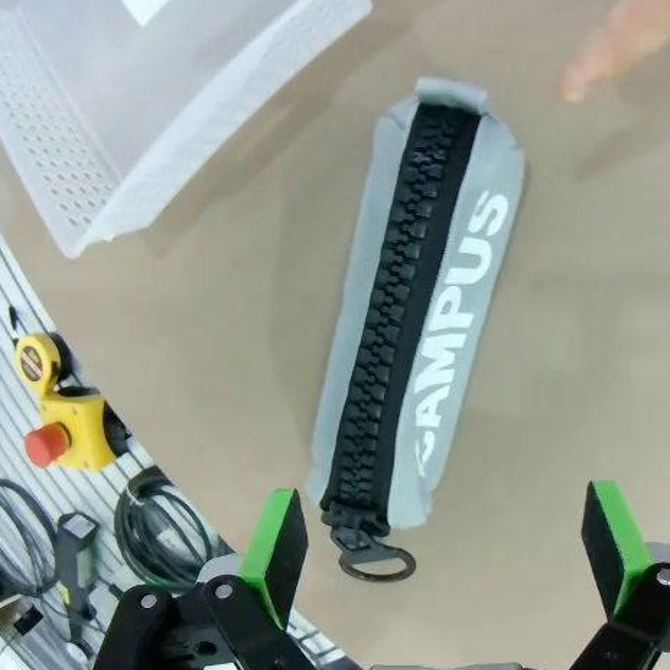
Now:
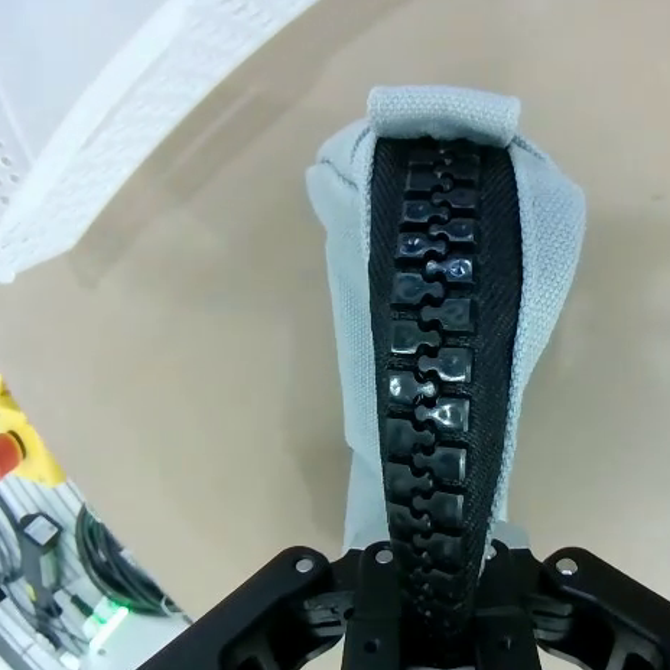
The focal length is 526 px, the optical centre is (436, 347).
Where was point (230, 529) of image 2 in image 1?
[275, 446]
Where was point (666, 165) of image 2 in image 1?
[574, 128]
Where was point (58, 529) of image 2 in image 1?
[95, 525]
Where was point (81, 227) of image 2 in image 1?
[159, 207]
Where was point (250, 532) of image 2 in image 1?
[292, 445]
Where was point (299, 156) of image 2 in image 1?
[327, 146]
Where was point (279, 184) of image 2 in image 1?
[314, 165]
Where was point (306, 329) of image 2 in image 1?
[337, 266]
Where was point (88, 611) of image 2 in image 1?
hidden
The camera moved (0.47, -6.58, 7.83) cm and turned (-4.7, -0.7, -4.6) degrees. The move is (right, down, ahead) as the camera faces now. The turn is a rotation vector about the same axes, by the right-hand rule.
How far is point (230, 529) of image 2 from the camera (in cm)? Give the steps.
Same point in image 1: (275, 446)
Lens distortion: too large to triangulate
Depth by eye ≈ 24.7 cm
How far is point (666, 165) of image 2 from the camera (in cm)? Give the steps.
Same point in image 1: (574, 128)
Lens distortion: too large to triangulate
Depth by eye ≈ 16.9 cm
